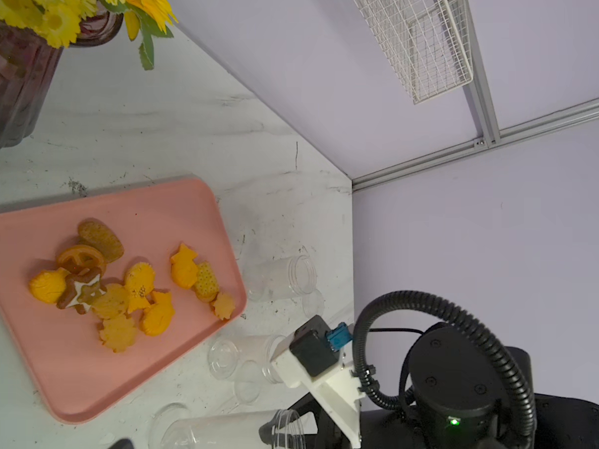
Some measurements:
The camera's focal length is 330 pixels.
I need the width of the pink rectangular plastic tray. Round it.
12 inches
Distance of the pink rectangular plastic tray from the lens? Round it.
19 inches
